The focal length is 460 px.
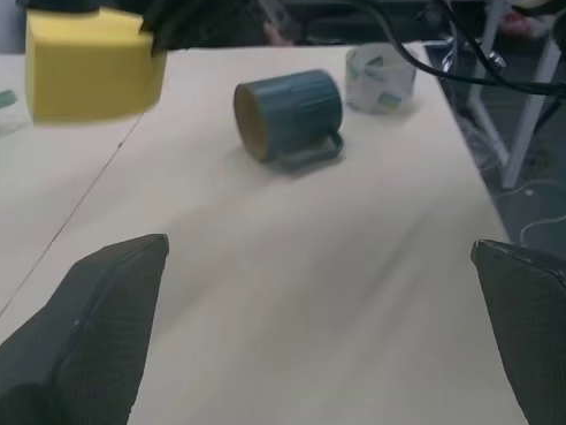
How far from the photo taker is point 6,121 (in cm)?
62.4

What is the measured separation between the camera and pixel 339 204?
16.84 inches

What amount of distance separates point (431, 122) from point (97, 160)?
39.7 centimetres

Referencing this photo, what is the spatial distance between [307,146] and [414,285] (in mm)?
207

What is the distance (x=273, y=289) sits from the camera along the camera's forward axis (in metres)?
0.348

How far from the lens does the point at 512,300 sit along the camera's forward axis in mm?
85

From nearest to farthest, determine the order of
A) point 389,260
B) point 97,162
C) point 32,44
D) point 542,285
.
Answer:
point 542,285 < point 32,44 < point 389,260 < point 97,162

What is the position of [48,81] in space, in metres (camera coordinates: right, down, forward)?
(-0.138, -0.077, 0.268)

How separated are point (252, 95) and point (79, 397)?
0.409 m

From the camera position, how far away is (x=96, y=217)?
44.1cm

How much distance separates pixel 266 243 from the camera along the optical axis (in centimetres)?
39.0

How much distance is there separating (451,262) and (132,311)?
12.83 inches

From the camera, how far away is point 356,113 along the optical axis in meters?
0.573

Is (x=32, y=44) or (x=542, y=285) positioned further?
(x=32, y=44)

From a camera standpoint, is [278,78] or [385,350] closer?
[385,350]

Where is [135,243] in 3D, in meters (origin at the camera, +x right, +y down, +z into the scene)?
(-0.030, 0.006, 0.091)

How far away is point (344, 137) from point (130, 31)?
29.2 centimetres

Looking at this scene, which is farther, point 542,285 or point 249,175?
point 249,175

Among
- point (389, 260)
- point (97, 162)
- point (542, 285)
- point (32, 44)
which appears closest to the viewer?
point (542, 285)

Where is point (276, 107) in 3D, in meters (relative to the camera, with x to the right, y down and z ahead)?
(-0.006, -0.102, 0.446)

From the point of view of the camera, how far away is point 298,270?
0.363m

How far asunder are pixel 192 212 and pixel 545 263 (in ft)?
1.243

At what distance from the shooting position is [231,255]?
0.381 meters
